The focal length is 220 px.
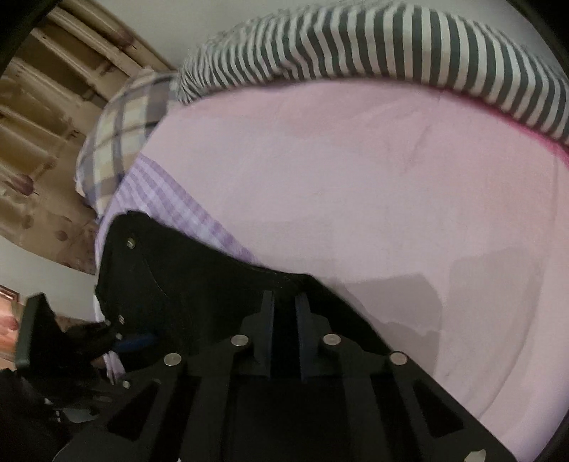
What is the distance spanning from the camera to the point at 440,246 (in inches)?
4.30

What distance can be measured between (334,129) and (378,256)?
0.400ft

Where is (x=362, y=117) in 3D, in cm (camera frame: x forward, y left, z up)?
(16.7, -7.2, 11.3)

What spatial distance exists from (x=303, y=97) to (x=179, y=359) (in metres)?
0.262

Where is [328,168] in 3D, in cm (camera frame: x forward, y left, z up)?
(16.3, -3.6, 5.8)

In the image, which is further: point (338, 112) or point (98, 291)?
point (98, 291)

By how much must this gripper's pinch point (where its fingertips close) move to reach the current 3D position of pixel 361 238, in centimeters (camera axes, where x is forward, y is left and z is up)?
(0.5, -4.8, 3.8)

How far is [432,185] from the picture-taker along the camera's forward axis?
4.80 inches

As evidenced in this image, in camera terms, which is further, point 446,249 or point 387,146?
point 387,146

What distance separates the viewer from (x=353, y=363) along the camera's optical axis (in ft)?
0.210

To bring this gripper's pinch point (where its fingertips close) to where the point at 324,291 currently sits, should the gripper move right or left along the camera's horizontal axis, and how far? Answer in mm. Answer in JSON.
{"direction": "right", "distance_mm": 23}

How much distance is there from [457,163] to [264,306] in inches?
6.50

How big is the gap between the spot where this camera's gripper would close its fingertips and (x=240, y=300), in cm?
3.1

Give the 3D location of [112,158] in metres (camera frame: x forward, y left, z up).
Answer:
(0.434, 0.468, 0.229)

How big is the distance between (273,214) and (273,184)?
30 mm

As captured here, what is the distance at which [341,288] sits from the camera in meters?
0.129

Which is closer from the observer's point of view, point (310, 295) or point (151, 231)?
point (310, 295)

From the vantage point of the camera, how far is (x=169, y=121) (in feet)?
1.316

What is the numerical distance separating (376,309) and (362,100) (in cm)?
19.2

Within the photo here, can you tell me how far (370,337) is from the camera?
0.350ft

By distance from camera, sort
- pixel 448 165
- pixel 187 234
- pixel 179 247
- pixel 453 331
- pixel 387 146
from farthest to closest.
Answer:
1. pixel 187 234
2. pixel 179 247
3. pixel 387 146
4. pixel 448 165
5. pixel 453 331

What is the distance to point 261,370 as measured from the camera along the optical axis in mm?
66

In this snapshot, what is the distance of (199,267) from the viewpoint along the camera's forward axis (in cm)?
16.2

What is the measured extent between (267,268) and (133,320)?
16.6 centimetres

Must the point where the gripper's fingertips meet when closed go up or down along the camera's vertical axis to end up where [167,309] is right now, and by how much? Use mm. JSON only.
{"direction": "down", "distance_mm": 22}

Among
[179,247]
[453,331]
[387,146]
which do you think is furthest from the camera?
[179,247]

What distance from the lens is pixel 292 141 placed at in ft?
0.630
